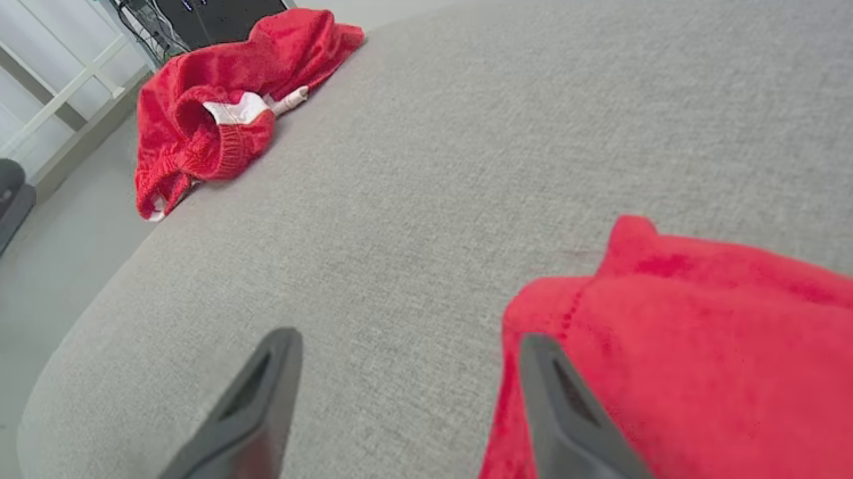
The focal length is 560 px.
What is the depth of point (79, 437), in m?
0.334
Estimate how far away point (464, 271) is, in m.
0.222
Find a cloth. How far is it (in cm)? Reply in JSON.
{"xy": [223, 88], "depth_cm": 44.1}
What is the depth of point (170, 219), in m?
0.473
